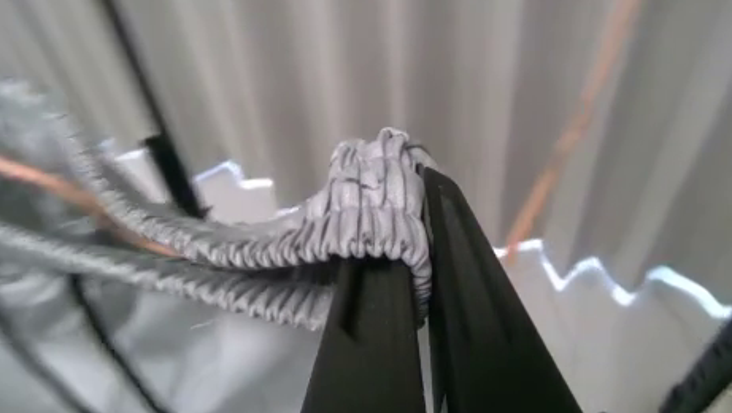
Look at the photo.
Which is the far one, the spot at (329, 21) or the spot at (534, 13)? The spot at (329, 21)
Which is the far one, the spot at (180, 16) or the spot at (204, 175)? The spot at (204, 175)
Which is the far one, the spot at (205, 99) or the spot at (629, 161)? The spot at (205, 99)
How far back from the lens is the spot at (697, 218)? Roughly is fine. About 114 centimetres
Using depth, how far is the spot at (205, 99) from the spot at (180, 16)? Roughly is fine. About 29 centimetres
